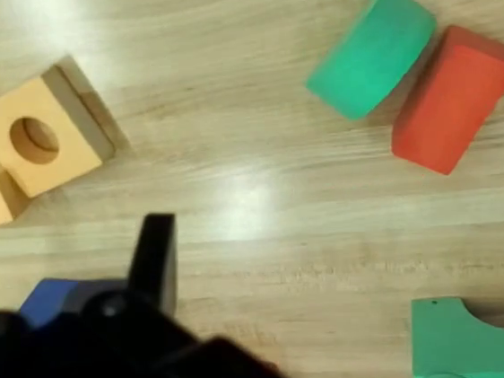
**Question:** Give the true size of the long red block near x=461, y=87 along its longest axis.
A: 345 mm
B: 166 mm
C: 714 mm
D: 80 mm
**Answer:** D

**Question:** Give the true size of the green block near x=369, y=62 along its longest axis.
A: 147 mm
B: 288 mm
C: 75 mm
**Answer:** C

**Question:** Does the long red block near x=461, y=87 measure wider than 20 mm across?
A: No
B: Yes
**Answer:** B

